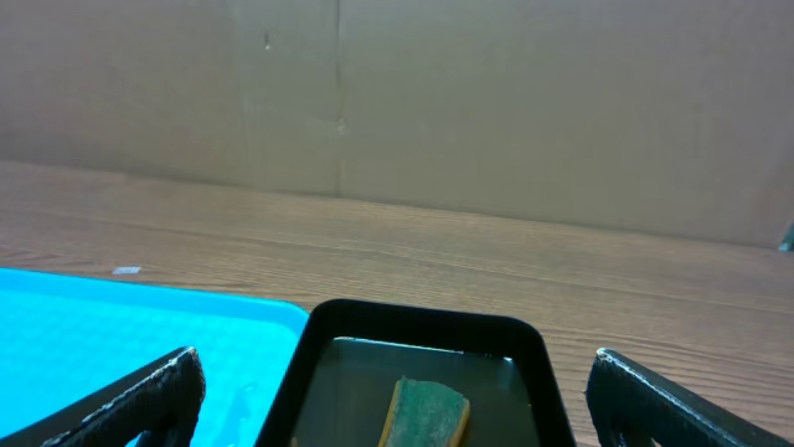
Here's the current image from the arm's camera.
Input: How far the fingers are from the black tray at <480, 354>, in meters? Use a full sentence.
Output: The black tray at <480, 354> sits 0.276 metres from the gripper's fingertips.
Input: In the gripper's frame of reference, is the sponge at <428, 409> up or down from the jaws' axis, and how much, in meters? Use a full sentence.
Output: The TCP, moving up or down in the tool frame to center on the sponge at <428, 409>, needs to go 0.151 metres down.
Input: tcp to the sponge at <428, 409> along the approach axis, how far
Measure in meters. Use a full sentence.
Output: The approach depth from the fingertips to the sponge at <428, 409> is about 0.118 metres.
Input: From the jaws, how far left or right is the sponge at <428, 409>, in meters? Use a full sentence.
Output: The left-right offset of the sponge at <428, 409> with respect to the end effector is 0.023 metres to the right.
